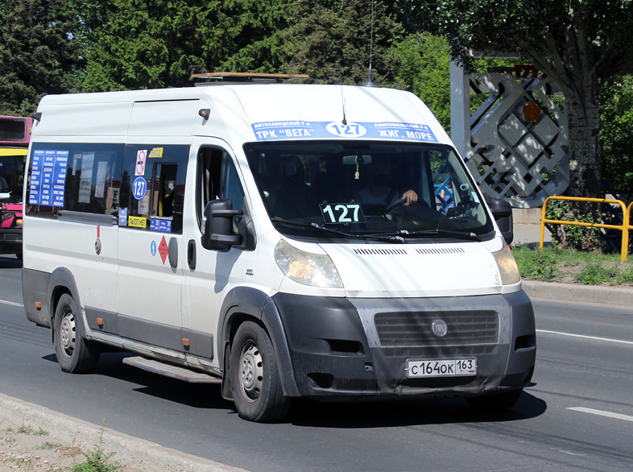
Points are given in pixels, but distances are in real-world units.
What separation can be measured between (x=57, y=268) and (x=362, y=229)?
3705 mm

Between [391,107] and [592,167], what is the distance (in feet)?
44.6

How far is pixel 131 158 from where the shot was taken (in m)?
8.67

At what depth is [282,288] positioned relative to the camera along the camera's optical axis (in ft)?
22.4

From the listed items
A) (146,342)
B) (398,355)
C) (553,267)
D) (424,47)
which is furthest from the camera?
(424,47)

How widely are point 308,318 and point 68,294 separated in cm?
367

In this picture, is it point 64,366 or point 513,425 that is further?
point 64,366

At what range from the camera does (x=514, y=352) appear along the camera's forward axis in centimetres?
695

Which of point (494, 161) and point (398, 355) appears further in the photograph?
point (494, 161)

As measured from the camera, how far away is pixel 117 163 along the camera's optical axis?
886cm

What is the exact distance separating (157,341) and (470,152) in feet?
66.1

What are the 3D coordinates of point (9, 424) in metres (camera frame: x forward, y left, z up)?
(6.79, 2.04, -1.25)

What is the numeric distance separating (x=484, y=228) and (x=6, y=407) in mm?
3585

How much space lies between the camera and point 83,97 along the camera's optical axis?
9.55 metres

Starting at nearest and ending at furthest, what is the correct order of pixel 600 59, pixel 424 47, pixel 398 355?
pixel 398 355
pixel 600 59
pixel 424 47

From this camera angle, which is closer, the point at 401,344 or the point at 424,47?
the point at 401,344

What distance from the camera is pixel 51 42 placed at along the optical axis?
6313 centimetres

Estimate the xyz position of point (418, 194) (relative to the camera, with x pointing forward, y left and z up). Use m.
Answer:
(7.65, -0.75, 0.31)

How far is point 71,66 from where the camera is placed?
6615 cm

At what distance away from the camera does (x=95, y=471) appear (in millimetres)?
5443

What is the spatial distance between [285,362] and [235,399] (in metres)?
0.75

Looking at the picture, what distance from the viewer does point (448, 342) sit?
6.77 metres

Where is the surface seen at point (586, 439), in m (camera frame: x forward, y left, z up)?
(6.86, -1.77, -1.34)
